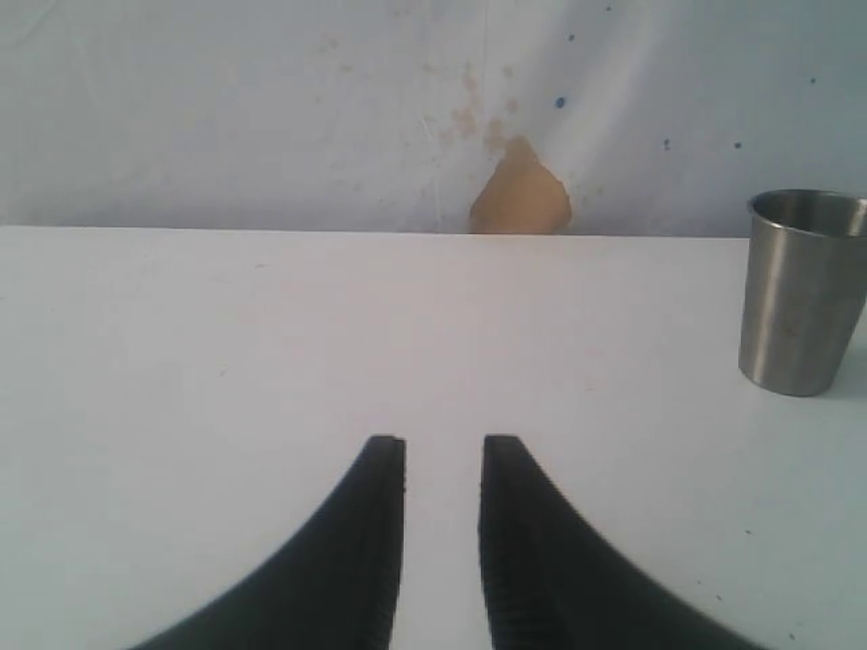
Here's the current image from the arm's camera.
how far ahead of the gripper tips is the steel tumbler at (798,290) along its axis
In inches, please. 11.3 inches
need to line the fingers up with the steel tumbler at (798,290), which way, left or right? Right
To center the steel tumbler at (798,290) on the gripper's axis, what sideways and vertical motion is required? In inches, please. Right by 8.8 inches / down by 2.8 inches
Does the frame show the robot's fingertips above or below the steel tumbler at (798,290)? Below
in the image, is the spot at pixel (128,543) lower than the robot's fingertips Yes
